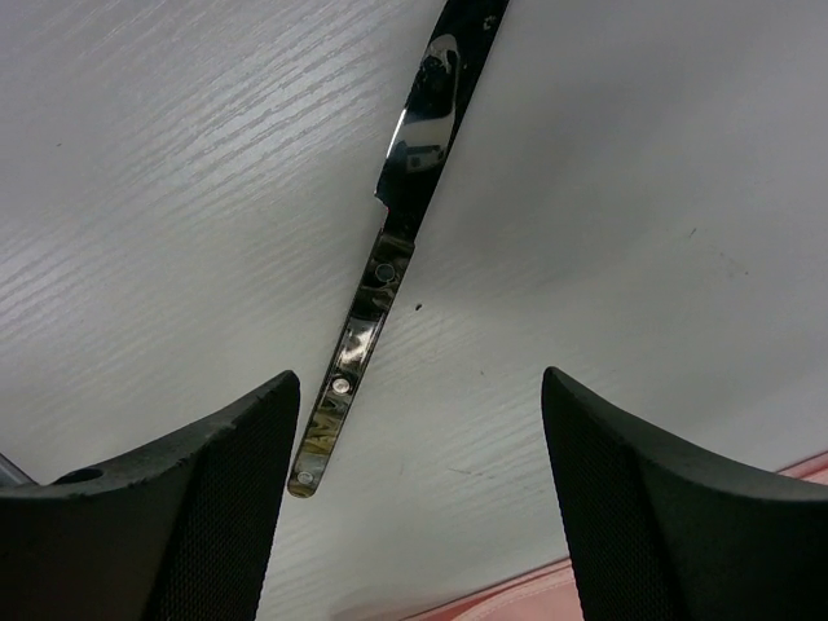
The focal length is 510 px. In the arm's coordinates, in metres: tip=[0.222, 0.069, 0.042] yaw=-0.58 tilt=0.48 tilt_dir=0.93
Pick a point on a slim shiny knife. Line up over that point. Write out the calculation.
Slim shiny knife: pixel (463, 32)
Where the gripper would land: (413, 328)
Offset right in the image ≈ 0.015 m
Offset up in the image ≈ 0.092 m
Image right, in the arm's axes = (cos(yaw), sin(yaw)) = (cos(-0.58), sin(-0.58)) = (0.836, -0.548)
Image up, in the arm's axes = (-sin(yaw), cos(yaw)) = (0.548, 0.836)
Move = offset right * image right + offset up * image up = 0.015 * (0.836, -0.548) + 0.092 * (0.548, 0.836) = (0.063, 0.069) m
Target = tip + move = (0.222, 0.069) + (0.063, 0.069) = (0.285, 0.138) m
Distance to move = sqrt(0.063^2 + 0.069^2) = 0.093 m
Lined up before the move (within 0.02 m)? 0.093 >= 0.02, so no
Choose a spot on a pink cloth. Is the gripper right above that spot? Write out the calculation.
Pink cloth: pixel (545, 594)
Where the gripper would land: (413, 328)
Offset right in the image ≈ 0.062 m
Offset up in the image ≈ -0.144 m
Image right, in the arm's axes = (cos(yaw), sin(yaw)) = (cos(-0.58), sin(-0.58)) = (0.836, -0.548)
Image up, in the arm's axes = (-sin(yaw), cos(yaw)) = (0.548, 0.836)
Move = offset right * image right + offset up * image up = 0.062 * (0.836, -0.548) + (-0.144) * (0.548, 0.836) = (-0.027, -0.154) m
Target = tip + move = (0.222, 0.069) + (-0.027, -0.154) = (0.195, -0.085) m
Distance to move = sqrt((-0.027)^2 + (-0.154)^2) = 0.156 m
Lined up (within 0.02 m)? 0.156 >= 0.02, so no
